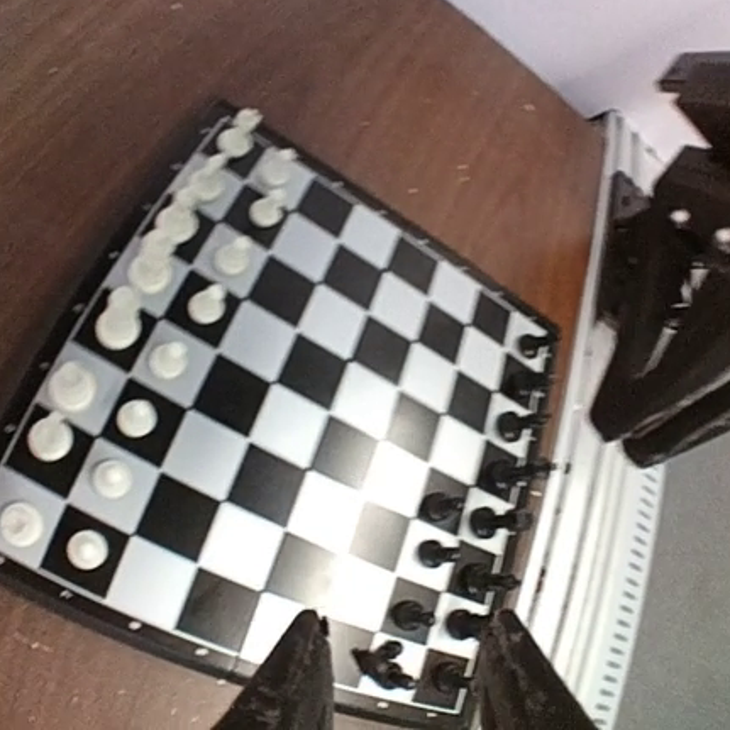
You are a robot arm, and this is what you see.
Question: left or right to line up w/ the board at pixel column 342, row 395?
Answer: Left.

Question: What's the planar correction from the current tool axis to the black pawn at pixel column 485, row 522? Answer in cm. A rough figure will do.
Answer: Right by 4 centimeters and down by 13 centimeters.

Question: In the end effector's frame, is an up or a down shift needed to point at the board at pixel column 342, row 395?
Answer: Down.

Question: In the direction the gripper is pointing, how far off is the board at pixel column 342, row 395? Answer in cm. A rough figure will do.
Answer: About 19 centimeters.

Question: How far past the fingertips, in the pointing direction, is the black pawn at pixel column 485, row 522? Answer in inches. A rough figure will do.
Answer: About 7 inches.

